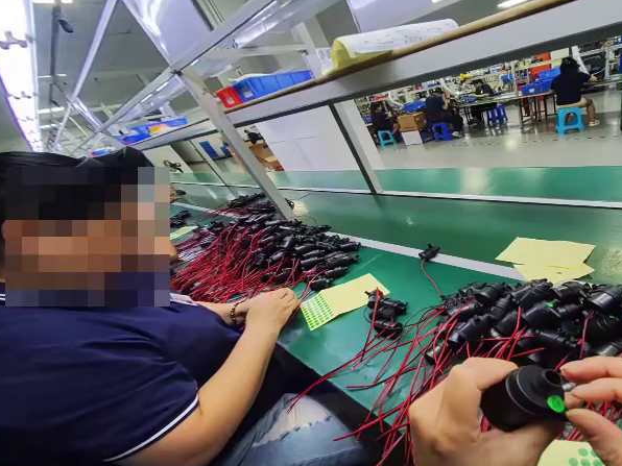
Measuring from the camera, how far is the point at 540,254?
580 mm

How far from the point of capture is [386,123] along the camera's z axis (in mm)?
6742

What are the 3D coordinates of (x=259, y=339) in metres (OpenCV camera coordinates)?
(-0.083, 0.256, 0.662)

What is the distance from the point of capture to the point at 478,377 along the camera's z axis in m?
0.15

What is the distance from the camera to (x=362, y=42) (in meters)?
0.51

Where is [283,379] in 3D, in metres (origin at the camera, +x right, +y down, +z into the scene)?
(-0.059, 0.484, 0.888)

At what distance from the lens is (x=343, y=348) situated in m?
0.66

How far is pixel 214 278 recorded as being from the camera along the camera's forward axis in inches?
47.38

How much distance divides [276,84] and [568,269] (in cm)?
95.8

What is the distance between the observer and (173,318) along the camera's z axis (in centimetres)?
70.4

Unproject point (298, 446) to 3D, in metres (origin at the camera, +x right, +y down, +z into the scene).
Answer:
(-0.019, 0.542, 0.669)

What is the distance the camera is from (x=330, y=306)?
778 mm

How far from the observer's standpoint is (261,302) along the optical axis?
0.73 m

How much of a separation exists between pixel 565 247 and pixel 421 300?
0.35 meters
